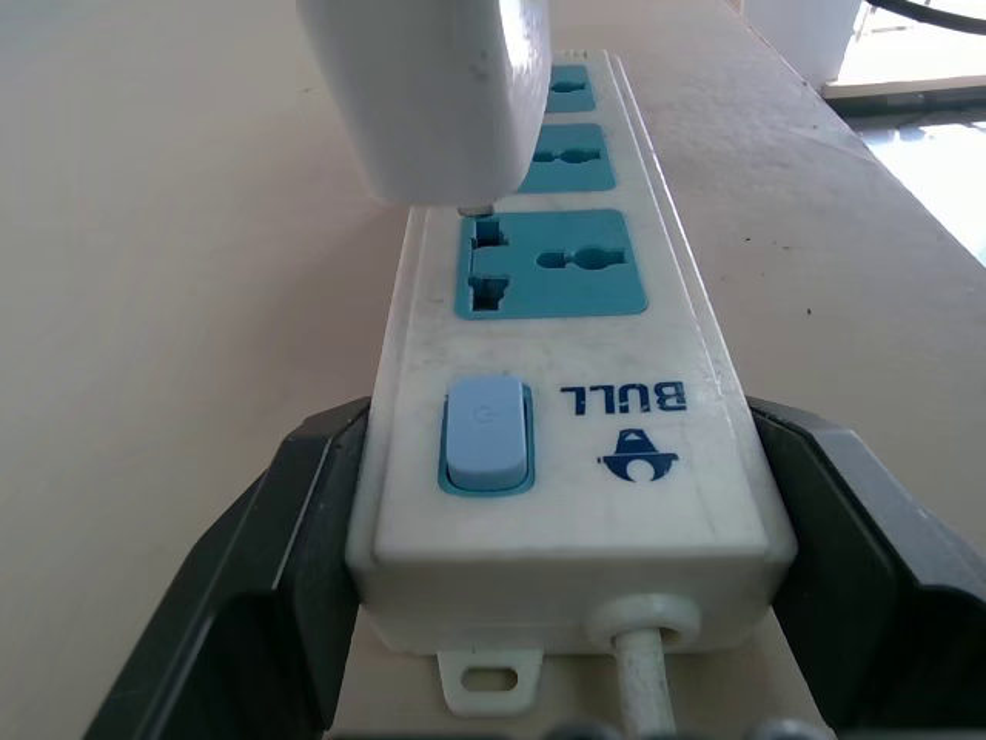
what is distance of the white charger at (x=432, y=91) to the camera 2.8 inches
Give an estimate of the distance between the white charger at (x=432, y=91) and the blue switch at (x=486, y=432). 1.7 inches
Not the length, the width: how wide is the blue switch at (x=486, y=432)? 0.4 inches
